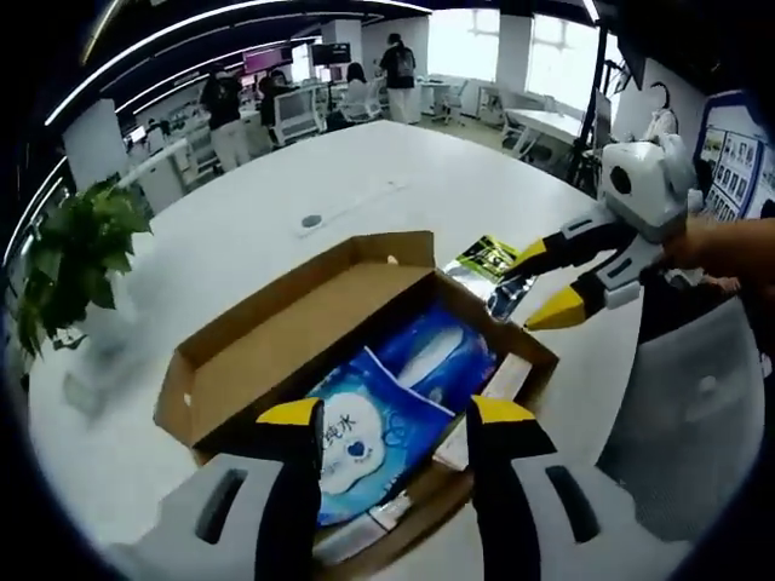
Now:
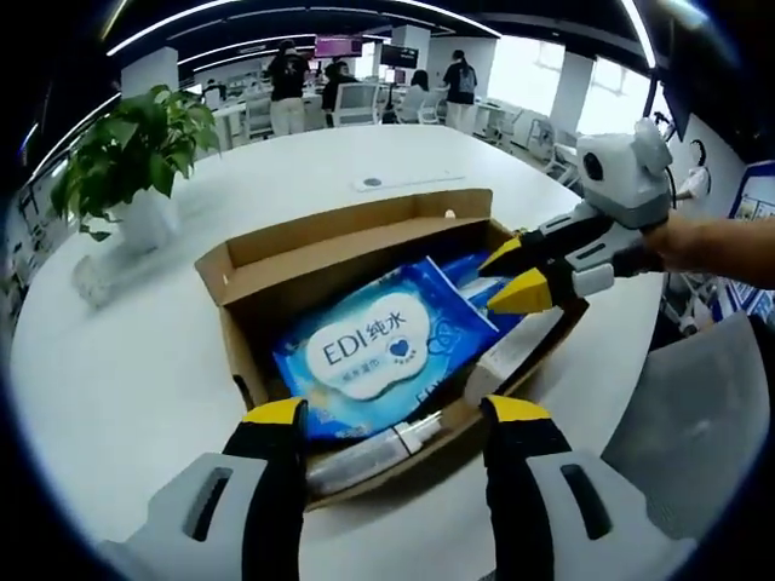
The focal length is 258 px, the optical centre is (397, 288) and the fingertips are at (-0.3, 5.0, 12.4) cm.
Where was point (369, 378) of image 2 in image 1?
[336, 477]
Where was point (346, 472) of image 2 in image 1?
[339, 550]
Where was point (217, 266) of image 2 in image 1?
[175, 392]
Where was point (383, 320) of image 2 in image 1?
[335, 424]
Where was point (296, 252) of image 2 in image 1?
[247, 341]
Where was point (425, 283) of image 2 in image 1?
[367, 380]
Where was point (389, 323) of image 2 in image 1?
[341, 426]
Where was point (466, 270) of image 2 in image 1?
[412, 346]
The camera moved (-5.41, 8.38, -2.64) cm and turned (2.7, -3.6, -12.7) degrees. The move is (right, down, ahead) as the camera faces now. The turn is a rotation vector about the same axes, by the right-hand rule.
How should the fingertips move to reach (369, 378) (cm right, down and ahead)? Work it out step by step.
Match in image 1: (336, 477)
Lens distortion: too large to triangulate
Depth ≈ 19.4 cm
Right of the camera ≈ -2.2 cm
Down from the camera ≈ 7.1 cm
From the fingertips = (right, down, depth) - fingertips = (-2.2, 7.1, 19.4) - (-0.3, 5.0, 12.4) = (-1.9, 2.1, 7.0) cm
Would the fingertips close on that exact spot? no
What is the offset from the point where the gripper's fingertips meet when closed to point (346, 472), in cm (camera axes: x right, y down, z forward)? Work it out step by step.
Match in image 1: (339, 550)
Lens distortion: too large to triangulate
Depth ≈ 14.7 cm
Right of the camera ≈ -3.6 cm
Down from the camera ≈ 13.2 cm
From the fingertips = (right, down, depth) - fingertips = (-3.6, 13.2, 14.7) - (-0.3, 5.0, 12.4) = (-3.3, 8.2, 2.3) cm
Would the fingertips close on that exact spot? no
